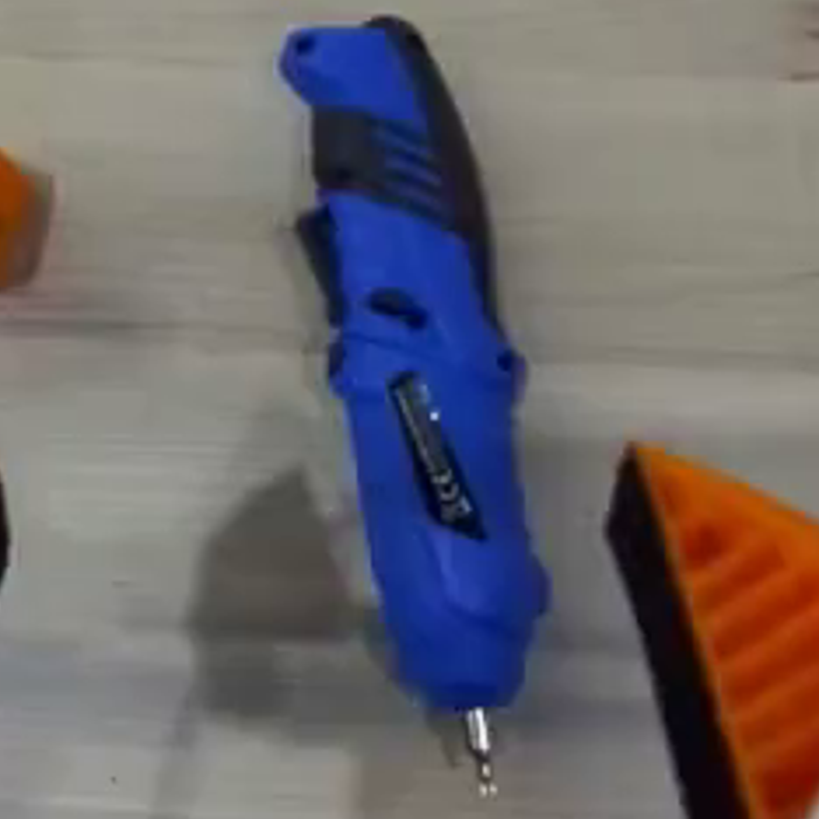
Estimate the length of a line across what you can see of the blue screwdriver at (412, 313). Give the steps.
True span ≈ 19.9 cm
Edge pixels: (349, 26), (500, 706)
Span in pixels = √((500 − 349)² + (706 − 26)²) = 697 px
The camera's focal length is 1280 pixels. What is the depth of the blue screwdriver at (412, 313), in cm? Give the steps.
Depth = focal length × true span ÷ span in pixels = 1280 × 19.9 ÷ 697 = 36.5 cm
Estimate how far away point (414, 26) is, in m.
0.407
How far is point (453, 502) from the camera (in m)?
0.351
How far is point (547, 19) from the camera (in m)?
0.404
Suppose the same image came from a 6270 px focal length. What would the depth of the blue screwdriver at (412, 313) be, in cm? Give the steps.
Depth = focal length × true span ÷ span in pixels = 6270 × 19.9 ÷ 697 = 179.0 cm
